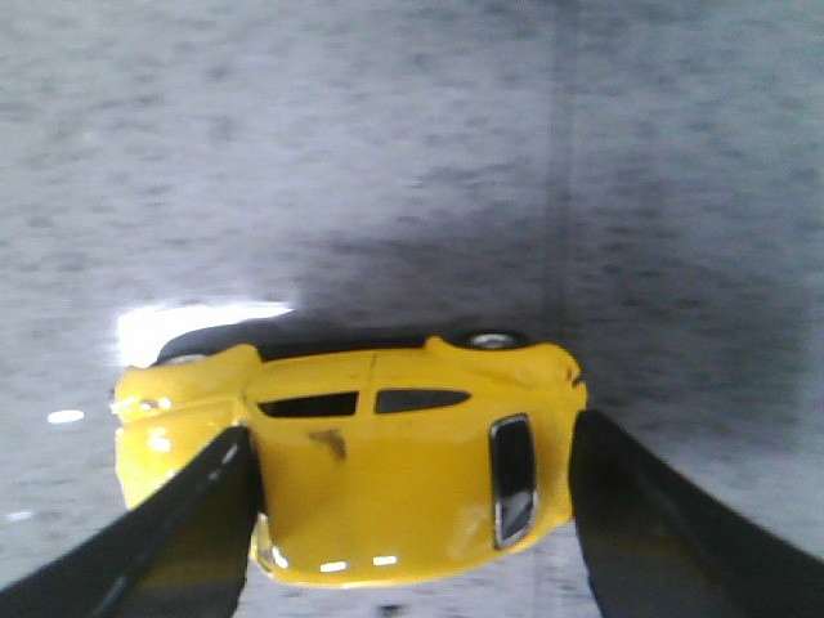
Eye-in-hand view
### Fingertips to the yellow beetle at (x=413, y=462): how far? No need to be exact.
roughly 1 cm

